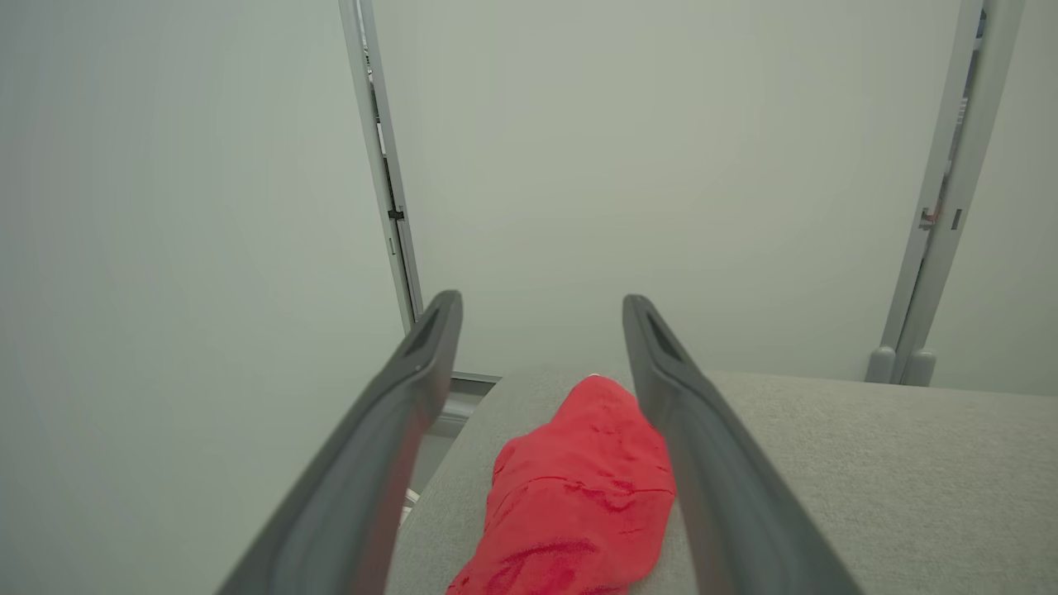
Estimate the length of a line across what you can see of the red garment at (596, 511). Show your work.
Actual size ≈ 13.1 cm
Endpoints: (493, 473), (662, 536)
Apparent size = √((662 - 493)² + (536 - 473)²) = 180 px
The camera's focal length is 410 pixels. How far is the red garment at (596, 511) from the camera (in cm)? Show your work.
Depth = focal length · actual size / apparent size = 410 · 13.1 / 180 = 29.8 cm
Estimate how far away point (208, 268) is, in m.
0.46
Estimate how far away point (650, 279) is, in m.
0.81
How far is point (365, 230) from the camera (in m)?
0.73
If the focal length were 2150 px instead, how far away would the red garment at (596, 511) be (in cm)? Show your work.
Depth = focal length · actual size / apparent size = 2150 · 13.1 / 180 = 156.5 cm
